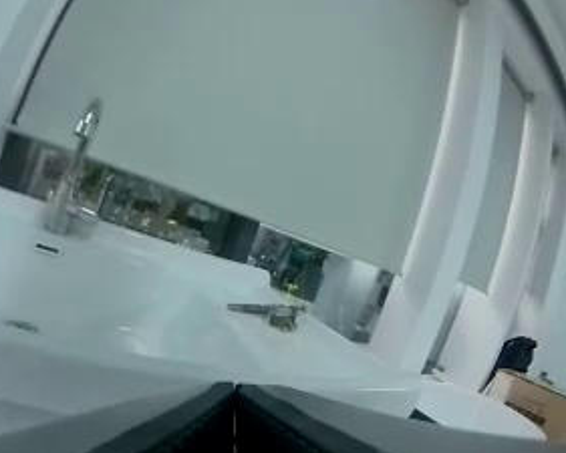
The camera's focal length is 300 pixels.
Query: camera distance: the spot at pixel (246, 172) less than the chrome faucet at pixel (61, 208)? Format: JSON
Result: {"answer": false}
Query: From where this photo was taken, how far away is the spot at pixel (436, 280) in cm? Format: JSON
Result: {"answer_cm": 123.0}
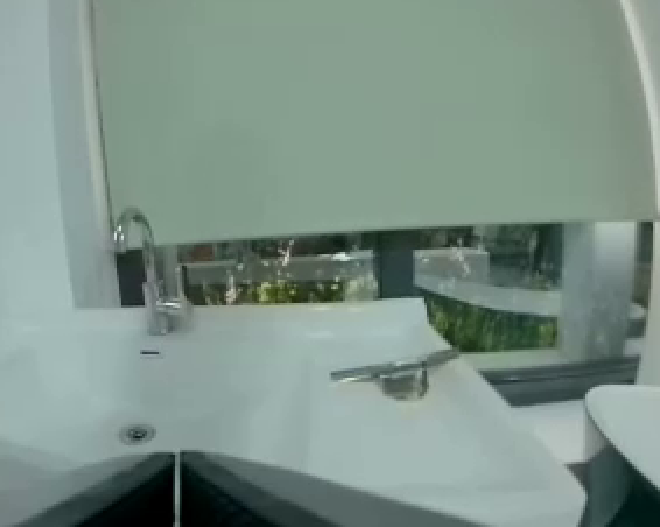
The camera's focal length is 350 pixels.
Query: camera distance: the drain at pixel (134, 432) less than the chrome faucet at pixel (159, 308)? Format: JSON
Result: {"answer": true}
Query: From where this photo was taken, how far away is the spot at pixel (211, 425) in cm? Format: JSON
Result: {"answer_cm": 52.9}
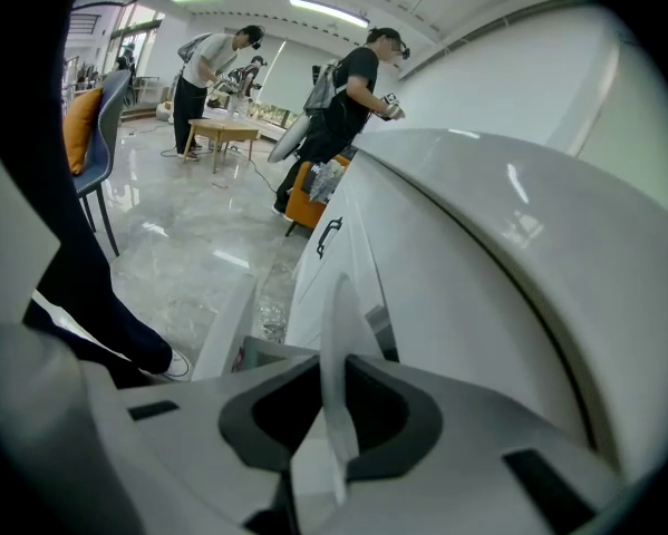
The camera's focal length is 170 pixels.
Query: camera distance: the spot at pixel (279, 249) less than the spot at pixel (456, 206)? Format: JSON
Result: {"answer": false}
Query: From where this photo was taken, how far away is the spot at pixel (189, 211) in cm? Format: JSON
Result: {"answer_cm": 90.6}
